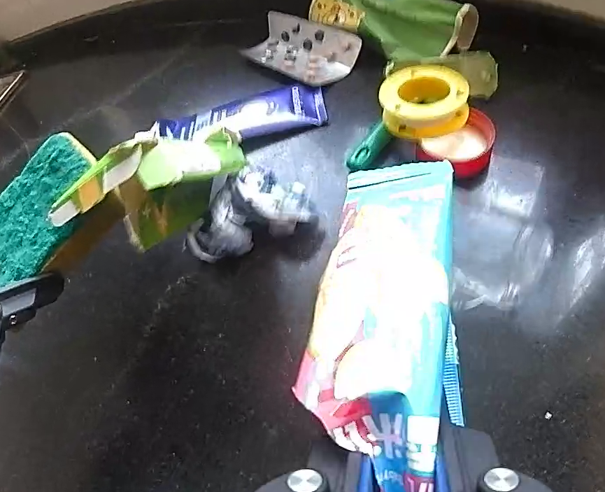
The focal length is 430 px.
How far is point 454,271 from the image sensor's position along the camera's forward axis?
0.732 feet

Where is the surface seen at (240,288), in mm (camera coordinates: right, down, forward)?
(-37, 25, 253)

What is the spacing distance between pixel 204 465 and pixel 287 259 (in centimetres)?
12.7

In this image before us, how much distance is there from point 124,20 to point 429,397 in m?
0.60

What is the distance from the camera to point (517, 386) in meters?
0.18

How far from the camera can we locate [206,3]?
427mm

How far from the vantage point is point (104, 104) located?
41.7 cm

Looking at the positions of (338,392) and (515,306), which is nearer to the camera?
(338,392)

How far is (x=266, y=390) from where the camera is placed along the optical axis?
0.715 feet

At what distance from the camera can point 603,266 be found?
0.650 feet

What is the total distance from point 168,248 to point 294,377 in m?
0.13

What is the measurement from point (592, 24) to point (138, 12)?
0.51 metres

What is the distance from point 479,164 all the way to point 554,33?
166 mm

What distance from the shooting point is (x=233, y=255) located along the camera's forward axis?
0.871 feet

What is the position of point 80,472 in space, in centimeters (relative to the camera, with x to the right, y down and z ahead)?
(-15.3, 13.5, 22.1)

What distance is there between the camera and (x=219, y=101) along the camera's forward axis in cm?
35.5

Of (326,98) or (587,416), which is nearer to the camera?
(587,416)

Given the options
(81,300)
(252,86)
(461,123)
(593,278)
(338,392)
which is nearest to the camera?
(338,392)

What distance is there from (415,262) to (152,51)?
0.47m

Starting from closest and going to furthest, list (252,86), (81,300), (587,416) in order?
(587,416) → (81,300) → (252,86)

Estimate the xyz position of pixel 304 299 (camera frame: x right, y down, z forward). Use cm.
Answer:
(0.1, 3.0, 23.9)

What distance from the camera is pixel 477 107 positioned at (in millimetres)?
281
